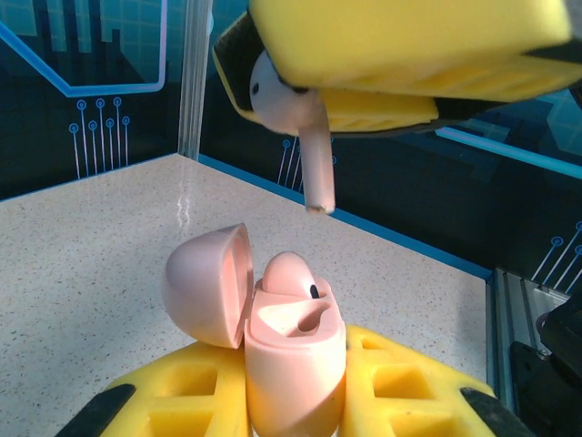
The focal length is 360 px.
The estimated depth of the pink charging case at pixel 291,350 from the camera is 6.1 cm.
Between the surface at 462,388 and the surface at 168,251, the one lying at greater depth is the surface at 168,251.
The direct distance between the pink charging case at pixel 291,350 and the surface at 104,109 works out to 72.9 cm.
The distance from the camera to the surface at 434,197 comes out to 67.1 cm.
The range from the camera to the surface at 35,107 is 55.4 cm.
